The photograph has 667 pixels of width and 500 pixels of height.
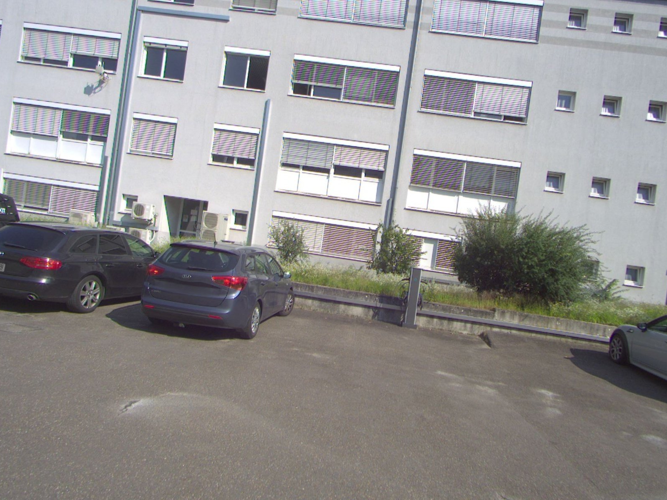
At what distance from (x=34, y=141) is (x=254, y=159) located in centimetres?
946

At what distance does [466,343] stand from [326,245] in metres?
8.49

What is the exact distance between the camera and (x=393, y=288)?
37.3 ft

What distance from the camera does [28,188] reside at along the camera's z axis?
17.4 metres

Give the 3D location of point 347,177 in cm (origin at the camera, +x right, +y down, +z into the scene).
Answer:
(57, -280, 1653)

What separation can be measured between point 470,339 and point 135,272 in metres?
7.57

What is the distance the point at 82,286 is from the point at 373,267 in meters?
9.53

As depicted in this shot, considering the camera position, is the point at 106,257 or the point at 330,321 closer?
the point at 106,257

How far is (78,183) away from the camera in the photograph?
17182mm

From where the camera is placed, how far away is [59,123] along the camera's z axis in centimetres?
1737

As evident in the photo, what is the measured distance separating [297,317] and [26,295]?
5098 millimetres

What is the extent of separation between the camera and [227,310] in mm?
6078

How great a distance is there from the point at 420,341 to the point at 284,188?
32.3 ft

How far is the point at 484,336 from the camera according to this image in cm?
1052

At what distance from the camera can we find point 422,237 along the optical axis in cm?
1626

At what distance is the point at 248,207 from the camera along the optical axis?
54.7 ft

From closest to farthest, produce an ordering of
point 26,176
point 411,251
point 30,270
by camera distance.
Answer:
point 30,270 → point 411,251 → point 26,176

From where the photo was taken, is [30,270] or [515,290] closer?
[30,270]

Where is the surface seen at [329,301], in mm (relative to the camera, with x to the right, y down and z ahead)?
(-93, 1313, 10874)

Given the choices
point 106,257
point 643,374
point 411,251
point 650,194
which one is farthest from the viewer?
point 650,194

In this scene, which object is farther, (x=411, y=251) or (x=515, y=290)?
(x=411, y=251)

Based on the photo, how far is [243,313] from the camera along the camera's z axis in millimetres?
6210

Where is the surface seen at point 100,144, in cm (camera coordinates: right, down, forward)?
(-970, -423, 1730)
